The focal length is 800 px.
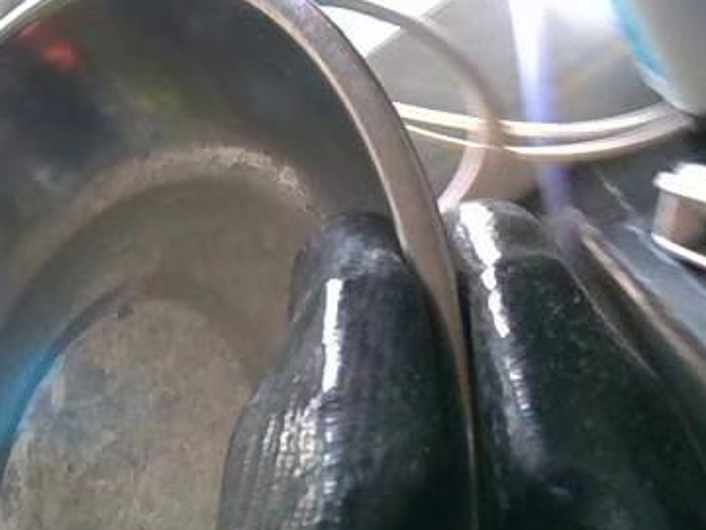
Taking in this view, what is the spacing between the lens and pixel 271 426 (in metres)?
0.063

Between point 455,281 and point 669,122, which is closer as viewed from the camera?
point 455,281

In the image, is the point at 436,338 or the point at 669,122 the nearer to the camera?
the point at 436,338

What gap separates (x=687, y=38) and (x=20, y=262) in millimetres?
279

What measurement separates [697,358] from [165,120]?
7.97 inches

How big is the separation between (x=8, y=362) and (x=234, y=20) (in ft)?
0.364

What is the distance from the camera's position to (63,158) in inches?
7.22

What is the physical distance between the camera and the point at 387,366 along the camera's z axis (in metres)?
0.064

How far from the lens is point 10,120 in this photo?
17.9 cm

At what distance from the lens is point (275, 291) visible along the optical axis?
5.83 inches

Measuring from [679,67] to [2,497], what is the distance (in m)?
0.309

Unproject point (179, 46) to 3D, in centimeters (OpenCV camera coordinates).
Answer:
(-3.3, -4.2, 15.0)

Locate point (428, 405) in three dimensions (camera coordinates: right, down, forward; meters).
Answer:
(0.006, 0.011, 0.064)

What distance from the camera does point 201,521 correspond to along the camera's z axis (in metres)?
0.148

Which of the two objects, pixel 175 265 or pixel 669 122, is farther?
pixel 669 122

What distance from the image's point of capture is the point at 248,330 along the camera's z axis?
151mm

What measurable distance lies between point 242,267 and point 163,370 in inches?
1.13

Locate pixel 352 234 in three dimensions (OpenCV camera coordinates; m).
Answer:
(0.000, -0.003, 0.086)

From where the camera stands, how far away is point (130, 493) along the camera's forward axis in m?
0.160

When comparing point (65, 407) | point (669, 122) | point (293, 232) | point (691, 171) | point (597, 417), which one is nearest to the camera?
point (597, 417)

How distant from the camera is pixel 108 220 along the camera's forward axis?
0.604 feet

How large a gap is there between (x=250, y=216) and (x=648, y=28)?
0.255 meters

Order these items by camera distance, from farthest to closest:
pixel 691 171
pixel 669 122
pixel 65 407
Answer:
pixel 669 122 → pixel 691 171 → pixel 65 407
